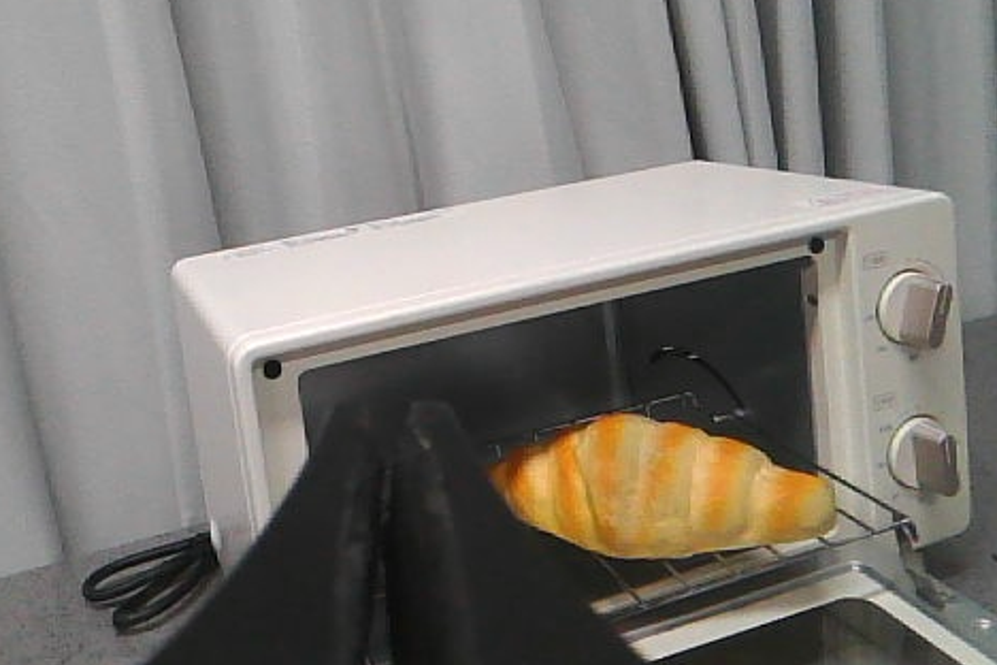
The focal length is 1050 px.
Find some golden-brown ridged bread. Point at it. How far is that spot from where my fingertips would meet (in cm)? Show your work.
Where the fingertips would meet: at (383, 480), depth ≈ 11.6 cm
Golden-brown ridged bread: at (629, 484), depth ≈ 45.4 cm
Ahead = object depth - fingertip depth = 45.4 - 11.6 = 33.8 cm
Right of the fingertips ≈ 10.5 cm
Down from the fingertips ≈ 9.8 cm
Distance = √(ahead² + right² + down²) = √(33.8² + 10.5² + 9.8²) = 36.7 cm
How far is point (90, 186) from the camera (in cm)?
70.1
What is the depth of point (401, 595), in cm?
9.2
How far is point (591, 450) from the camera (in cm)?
46.8
